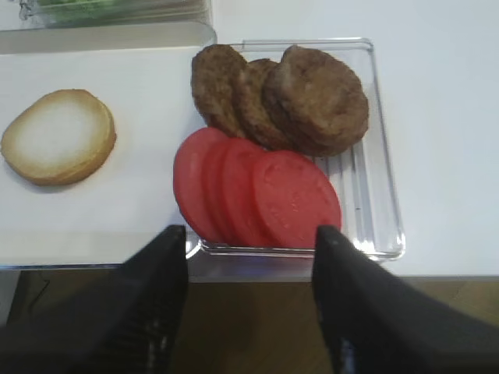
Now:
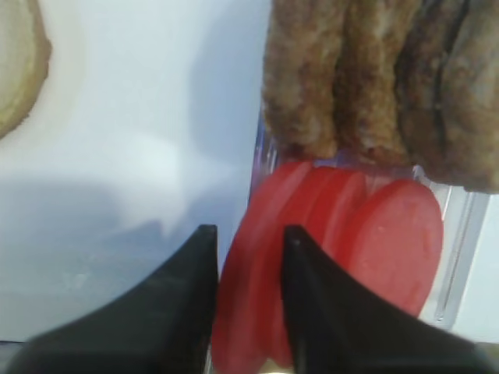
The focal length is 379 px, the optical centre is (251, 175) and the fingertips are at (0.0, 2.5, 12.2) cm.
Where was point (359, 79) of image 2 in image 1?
[238, 96]
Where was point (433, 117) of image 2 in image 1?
[278, 105]
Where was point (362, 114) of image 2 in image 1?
[244, 107]
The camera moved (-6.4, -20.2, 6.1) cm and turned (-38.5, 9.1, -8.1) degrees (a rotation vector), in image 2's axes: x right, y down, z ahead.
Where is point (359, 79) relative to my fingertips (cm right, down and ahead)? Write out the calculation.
Match in image 1: (238, 96)
Lens distortion: small
Corrected for the turn = (238, 96) rotated by (38.5, -9.1, 8.1) degrees = (194, -296)
Parallax in y = -296 - 79 = -375 px
Pixels from centre = -296 - 175 = -471 px
Depth = (focal length * move down - pixels from centre * move ahead) / parallax = (379 * (-20.2) - (-471) * 6.1) / (-375) = (-7655.8 - (-2873.1)) / (-375) = -4782.7 / (-375) = 12.8 cm
Right of the camera = (x - centre x) * depth / focal length = (359 - 251) * 12.8 / 379 = 3.6 cm
Down from the camera = (y - centre y) * depth / focal length = (79 - 175) * 12.8 / 379 = -3.2 cm
From the fingertips = (right, down, depth) - fingertips = (3.6, -3.2, 12.8) - (0.0, 2.5, 12.2) = (3.6, -5.7, 0.6) cm
Would closing now pinch that exact spot? no
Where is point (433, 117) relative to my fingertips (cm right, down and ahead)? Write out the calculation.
Match in image 1: (278, 105)
Lens distortion: small
Corrected for the turn = (278, 105) rotated by (38.5, -9.1, 8.1) degrees = (253, -256)
Parallax in y = -256 - 117 = -373 px
Pixels from centre = -256 - 175 = -431 px
Depth = (focal length * move down - pixels from centre * move ahead) / parallax = (379 * (-20.2) - (-431) * 6.1) / (-373) = (-7655.8 - (-2629.1)) / (-373) = -5026.7 / (-373) = 13.5 cm
Right of the camera = (x - centre x) * depth / focal length = (433 - 251) * 13.5 / 379 = 6.5 cm
Down from the camera = (y - centre y) * depth / focal length = (117 - 175) * 13.5 / 379 = -2.1 cm
From the fingertips = (right, down, depth) - fingertips = (6.5, -2.1, 13.5) - (0.0, 2.5, 12.2) = (6.5, -4.6, 1.3) cm
Would closing now pinch that exact spot? no
